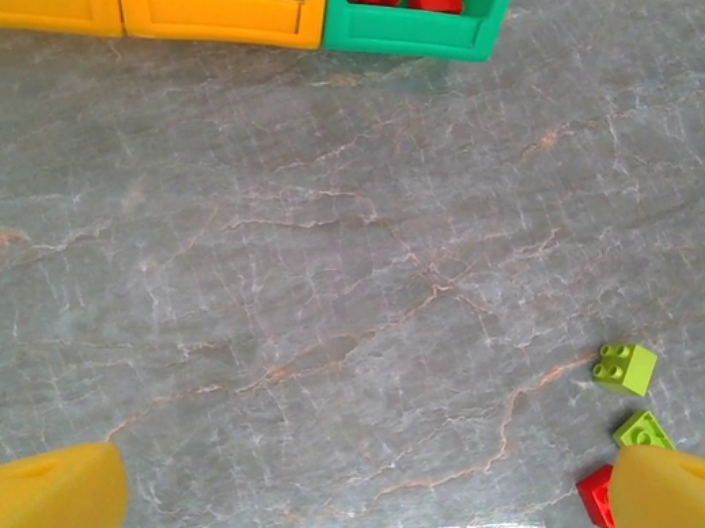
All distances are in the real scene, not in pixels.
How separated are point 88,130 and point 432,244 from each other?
0.238 m

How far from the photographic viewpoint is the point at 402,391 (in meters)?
0.359

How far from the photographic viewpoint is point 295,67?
377 millimetres

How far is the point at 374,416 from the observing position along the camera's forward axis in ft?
1.154

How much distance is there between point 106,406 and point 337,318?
0.493 ft

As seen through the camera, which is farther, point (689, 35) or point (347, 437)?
point (689, 35)

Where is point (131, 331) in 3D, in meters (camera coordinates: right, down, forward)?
(-0.135, 0.042, 0.327)

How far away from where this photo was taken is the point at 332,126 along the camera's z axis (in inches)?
14.82

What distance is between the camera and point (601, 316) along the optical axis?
40.1cm

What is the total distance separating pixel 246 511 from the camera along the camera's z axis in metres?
0.326

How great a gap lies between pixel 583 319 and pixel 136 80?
35.7 centimetres

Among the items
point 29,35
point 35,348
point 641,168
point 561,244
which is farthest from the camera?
point 641,168

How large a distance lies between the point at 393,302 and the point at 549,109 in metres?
0.202

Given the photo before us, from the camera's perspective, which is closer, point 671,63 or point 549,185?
point 549,185

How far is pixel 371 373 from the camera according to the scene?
1.168 feet

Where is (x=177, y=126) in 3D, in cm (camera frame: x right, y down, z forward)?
(-11.5, -9.0, 35.3)

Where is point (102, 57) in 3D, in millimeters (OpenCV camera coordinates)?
(-162, -134, 349)

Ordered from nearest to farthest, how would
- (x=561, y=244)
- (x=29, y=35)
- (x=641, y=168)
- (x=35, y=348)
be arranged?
(x=35, y=348)
(x=29, y=35)
(x=561, y=244)
(x=641, y=168)

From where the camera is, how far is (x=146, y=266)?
335mm

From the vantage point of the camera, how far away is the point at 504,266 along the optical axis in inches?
15.32

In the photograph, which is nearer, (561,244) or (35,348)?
(35,348)

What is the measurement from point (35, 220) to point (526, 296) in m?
0.330

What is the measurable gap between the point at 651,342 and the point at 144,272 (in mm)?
373
